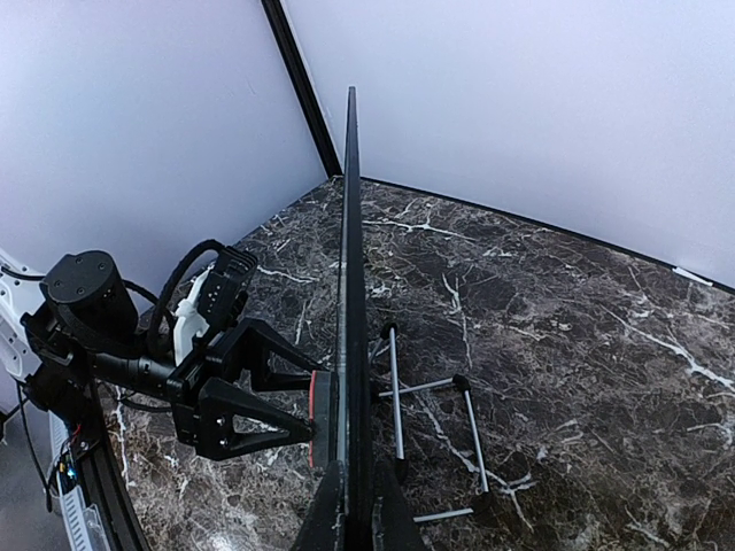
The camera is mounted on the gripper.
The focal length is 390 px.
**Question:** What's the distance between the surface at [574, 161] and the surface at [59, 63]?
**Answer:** 34.8 inches

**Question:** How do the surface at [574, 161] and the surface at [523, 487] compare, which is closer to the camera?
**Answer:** the surface at [523, 487]

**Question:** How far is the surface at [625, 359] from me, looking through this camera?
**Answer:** 14.2 inches

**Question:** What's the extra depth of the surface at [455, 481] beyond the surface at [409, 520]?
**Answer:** 10.5 inches

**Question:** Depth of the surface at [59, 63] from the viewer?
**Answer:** 19.6 inches

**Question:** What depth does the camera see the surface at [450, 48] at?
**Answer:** 20.9 inches

